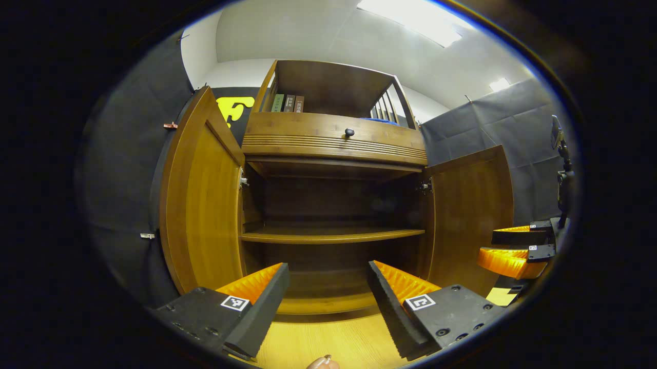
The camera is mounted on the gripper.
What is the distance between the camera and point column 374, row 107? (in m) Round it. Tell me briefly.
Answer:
In camera coordinates, point column 374, row 107 has a depth of 0.87 m.
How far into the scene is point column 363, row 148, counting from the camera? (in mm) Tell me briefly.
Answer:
The z-distance from the camera to point column 363, row 148 is 429 mm.
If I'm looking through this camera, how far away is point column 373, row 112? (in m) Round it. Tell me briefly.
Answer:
The depth of point column 373, row 112 is 0.90 m.
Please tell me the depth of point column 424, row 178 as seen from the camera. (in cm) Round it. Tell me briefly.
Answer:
Measured from the camera, point column 424, row 178 is 48 cm away.
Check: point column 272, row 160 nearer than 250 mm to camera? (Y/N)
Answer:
N
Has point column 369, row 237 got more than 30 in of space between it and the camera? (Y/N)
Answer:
N
